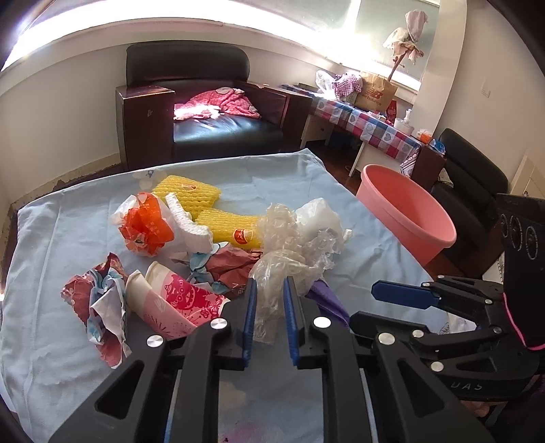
Estimate depth: the pink bin at (412,211). (in centimetres)
~40.7 centimeters
Locate a dark armchair and estimate the distance from the camera (centimetres).
(191,102), 90.4 centimeters
Could you estimate how far the orange plastic bag at (146,225) is from the camera (centimetres)?
~15.2 centimeters
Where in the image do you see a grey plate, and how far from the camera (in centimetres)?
This image doesn't seem to have a grey plate in it.
